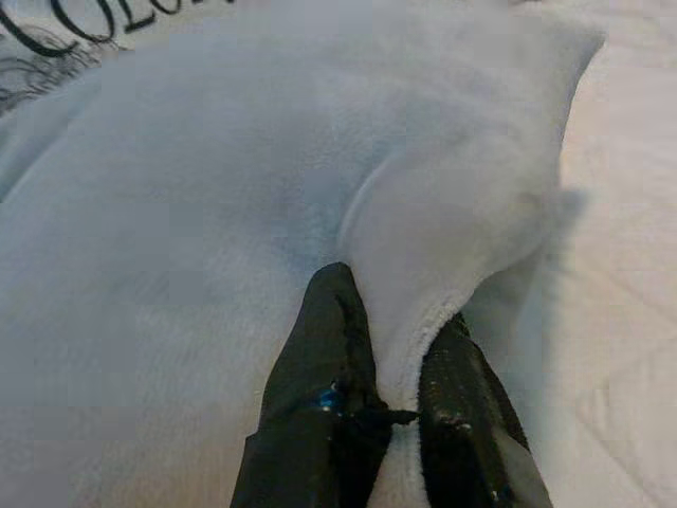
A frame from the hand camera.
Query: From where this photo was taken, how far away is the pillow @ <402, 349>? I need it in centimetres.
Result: 6.6 cm
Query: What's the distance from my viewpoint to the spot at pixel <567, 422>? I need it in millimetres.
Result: 251 mm
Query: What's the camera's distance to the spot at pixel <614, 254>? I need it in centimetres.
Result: 33.0 cm
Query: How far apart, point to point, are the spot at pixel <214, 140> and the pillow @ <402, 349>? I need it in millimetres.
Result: 81 mm
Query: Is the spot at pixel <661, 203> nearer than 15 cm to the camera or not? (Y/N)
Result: N
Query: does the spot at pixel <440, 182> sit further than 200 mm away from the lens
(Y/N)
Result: N
